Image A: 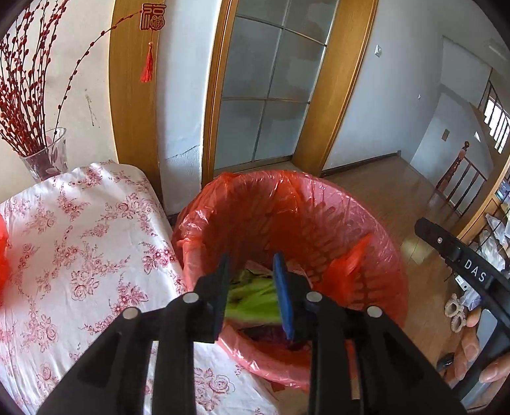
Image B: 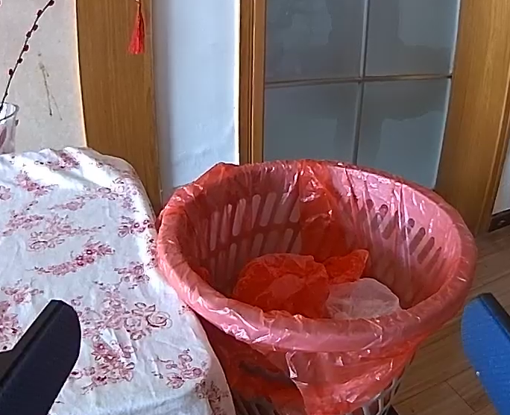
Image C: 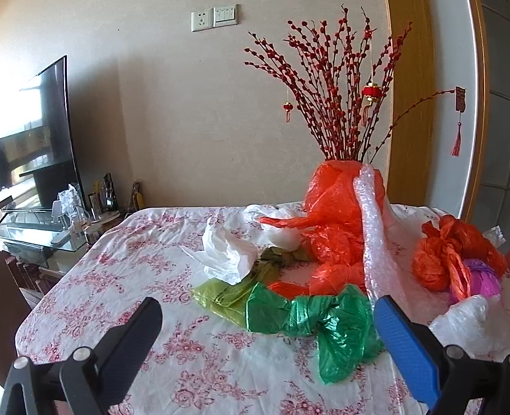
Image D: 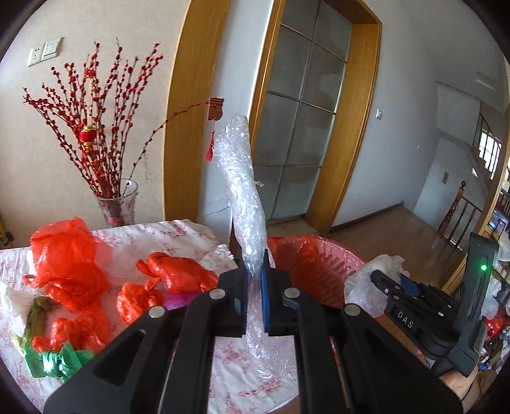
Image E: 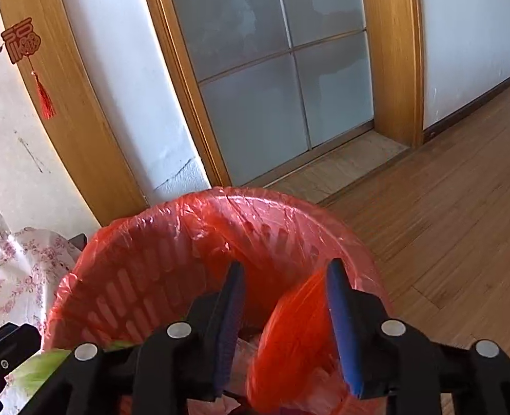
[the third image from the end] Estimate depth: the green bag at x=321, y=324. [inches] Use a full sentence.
Relative to the camera, the green bag at x=321, y=324 sits at a depth of 7.8 inches.
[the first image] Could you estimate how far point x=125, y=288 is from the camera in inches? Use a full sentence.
The z-distance from the camera to point x=125, y=288 is 5.9 inches.
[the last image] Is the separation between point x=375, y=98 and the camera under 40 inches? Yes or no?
No.
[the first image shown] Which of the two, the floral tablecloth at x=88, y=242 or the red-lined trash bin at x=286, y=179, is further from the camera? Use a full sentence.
Of the floral tablecloth at x=88, y=242 and the red-lined trash bin at x=286, y=179, the one sitting further away is the red-lined trash bin.
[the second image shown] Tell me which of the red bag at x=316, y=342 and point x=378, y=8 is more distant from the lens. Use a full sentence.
Of the red bag at x=316, y=342 and point x=378, y=8, the more remote from the camera is point x=378, y=8.
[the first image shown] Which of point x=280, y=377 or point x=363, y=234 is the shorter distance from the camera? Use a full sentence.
In the comparison between point x=280, y=377 and point x=363, y=234, the closer to the camera is point x=280, y=377.
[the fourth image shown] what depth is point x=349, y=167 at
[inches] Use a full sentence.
Relative to the camera, point x=349, y=167 sits at a depth of 56.2 inches.
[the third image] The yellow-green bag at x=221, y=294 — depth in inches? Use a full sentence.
The distance from the camera to the yellow-green bag at x=221, y=294 is 10.0 inches.
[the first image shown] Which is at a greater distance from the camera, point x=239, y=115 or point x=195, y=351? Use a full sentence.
Between point x=239, y=115 and point x=195, y=351, the one lying at greater depth is point x=239, y=115.
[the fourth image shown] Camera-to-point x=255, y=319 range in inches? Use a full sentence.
The distance from the camera to point x=255, y=319 is 4.4 inches.
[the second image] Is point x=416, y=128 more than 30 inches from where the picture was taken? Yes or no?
Yes.
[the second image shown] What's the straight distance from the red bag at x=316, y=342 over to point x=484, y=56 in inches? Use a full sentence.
distance from the red bag at x=316, y=342 to point x=484, y=56 is roughly 60.4 inches
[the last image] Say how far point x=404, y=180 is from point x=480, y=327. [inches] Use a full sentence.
The direct distance between point x=404, y=180 and point x=480, y=327 works out to 29.0 inches.
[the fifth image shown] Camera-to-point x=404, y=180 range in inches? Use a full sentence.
The depth of point x=404, y=180 is 49.9 inches.
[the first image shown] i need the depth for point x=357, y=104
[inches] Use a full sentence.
Point x=357, y=104 has a depth from the camera of 50.3 inches.
